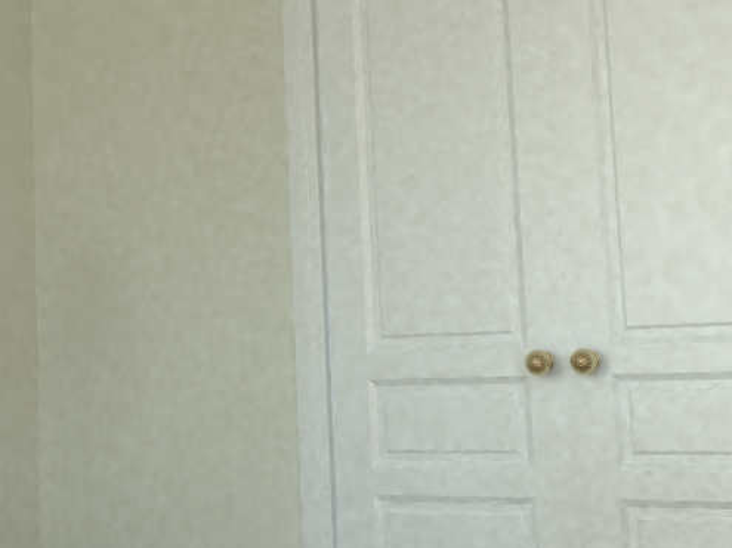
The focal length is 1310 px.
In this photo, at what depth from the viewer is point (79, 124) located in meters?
4.23

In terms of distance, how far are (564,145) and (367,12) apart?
728mm

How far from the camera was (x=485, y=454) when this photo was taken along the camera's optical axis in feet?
12.0

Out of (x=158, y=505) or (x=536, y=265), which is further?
(x=158, y=505)

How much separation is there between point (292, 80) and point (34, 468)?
1.52 meters

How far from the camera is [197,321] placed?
159 inches

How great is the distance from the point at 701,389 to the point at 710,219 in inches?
17.2

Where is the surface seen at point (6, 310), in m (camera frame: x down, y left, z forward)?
(0.12, 1.14, 4.15)

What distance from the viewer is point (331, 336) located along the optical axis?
3849 millimetres

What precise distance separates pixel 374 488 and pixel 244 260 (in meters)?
0.78

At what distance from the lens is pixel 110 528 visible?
4.15 meters

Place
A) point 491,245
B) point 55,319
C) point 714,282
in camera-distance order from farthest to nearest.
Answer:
point 55,319
point 491,245
point 714,282

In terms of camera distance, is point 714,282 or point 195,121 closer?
point 714,282

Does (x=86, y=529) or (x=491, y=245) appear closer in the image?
(x=491, y=245)

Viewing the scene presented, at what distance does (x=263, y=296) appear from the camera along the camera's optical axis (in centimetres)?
394

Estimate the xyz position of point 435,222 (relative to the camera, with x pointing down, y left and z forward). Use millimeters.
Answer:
(-148, -196, 3728)

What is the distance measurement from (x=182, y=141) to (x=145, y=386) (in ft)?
2.54

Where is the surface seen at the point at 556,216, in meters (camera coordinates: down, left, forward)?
(-0.16, -0.52, 3.58)

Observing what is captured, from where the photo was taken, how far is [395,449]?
377 centimetres

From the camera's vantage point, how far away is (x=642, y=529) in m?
3.48

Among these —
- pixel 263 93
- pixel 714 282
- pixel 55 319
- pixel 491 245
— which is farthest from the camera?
pixel 55 319

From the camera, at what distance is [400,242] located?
3771mm

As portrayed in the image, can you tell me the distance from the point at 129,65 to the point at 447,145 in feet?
3.69
